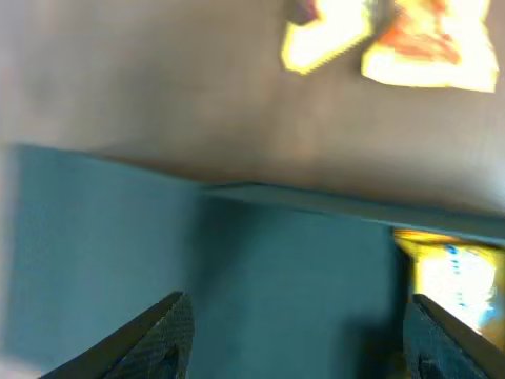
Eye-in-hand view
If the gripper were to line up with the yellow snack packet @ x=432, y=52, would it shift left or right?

right

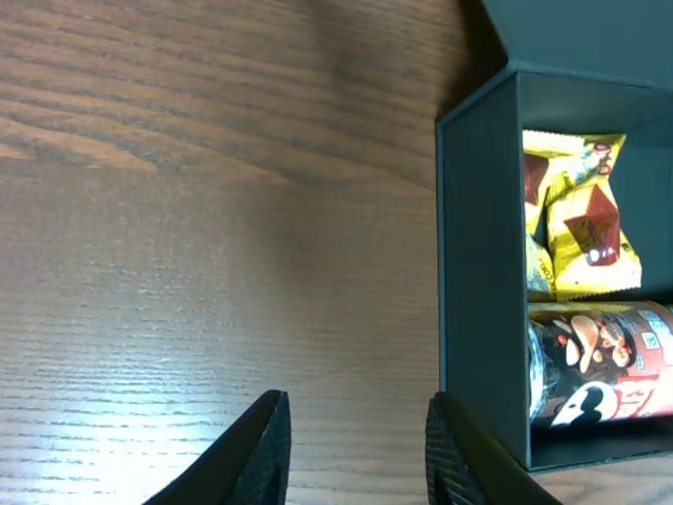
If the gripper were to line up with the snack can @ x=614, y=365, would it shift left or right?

right

